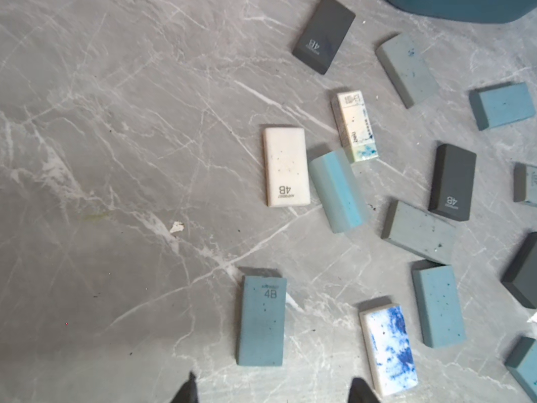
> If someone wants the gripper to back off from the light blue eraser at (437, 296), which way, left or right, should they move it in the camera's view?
left
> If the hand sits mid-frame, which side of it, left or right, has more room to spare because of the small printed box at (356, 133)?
left
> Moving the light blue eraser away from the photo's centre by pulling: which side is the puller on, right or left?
right
